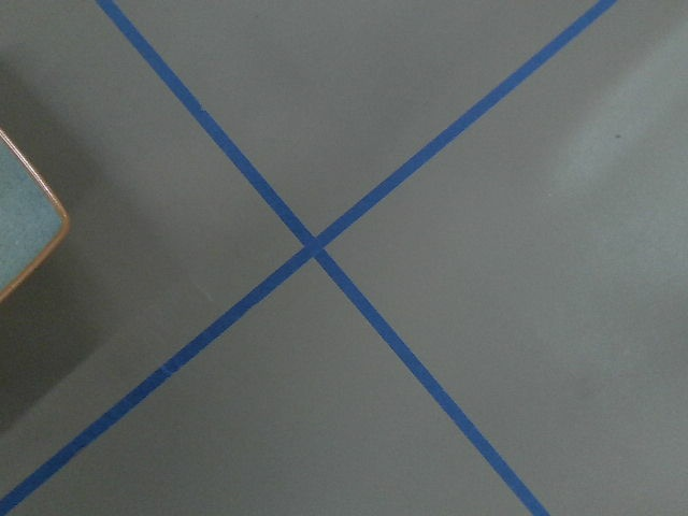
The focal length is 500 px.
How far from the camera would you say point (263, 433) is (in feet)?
1.19

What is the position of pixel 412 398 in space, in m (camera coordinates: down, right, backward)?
(0.104, 0.052, -0.377)

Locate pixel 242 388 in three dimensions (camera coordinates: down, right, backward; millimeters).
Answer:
(93, -74, -362)

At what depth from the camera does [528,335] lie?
15.43 inches

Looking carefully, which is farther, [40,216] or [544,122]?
[544,122]

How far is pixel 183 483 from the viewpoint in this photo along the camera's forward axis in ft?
1.16

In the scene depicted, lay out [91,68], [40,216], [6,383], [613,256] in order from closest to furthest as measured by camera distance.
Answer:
[40,216], [6,383], [91,68], [613,256]

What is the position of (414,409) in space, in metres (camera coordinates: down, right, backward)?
(0.112, 0.053, -0.377)

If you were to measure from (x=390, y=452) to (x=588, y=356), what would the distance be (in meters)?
0.17

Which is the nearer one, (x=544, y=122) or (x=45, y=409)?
(x=45, y=409)

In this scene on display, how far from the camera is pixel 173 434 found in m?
0.35

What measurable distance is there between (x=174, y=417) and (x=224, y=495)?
0.215 ft

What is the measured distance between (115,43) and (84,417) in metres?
0.27

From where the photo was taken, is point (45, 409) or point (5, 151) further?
point (45, 409)

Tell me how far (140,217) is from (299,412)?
183 millimetres

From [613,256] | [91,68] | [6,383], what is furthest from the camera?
[613,256]

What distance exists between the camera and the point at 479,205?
1.294 ft

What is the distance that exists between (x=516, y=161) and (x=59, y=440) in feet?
1.30

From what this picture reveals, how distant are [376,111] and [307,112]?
0.176ft

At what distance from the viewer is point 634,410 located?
0.40m

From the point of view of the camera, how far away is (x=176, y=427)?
0.35 meters

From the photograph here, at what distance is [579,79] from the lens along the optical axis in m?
0.41

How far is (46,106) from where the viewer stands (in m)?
0.36
